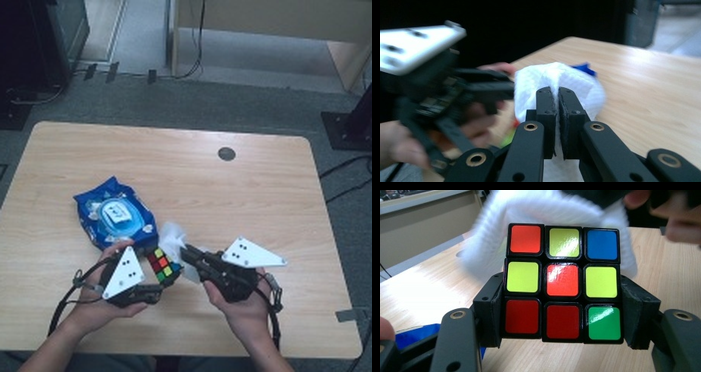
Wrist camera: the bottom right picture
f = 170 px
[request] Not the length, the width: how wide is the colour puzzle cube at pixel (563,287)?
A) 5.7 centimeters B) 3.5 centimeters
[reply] A)
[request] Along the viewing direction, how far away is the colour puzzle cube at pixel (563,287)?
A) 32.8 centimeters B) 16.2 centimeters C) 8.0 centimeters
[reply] C)
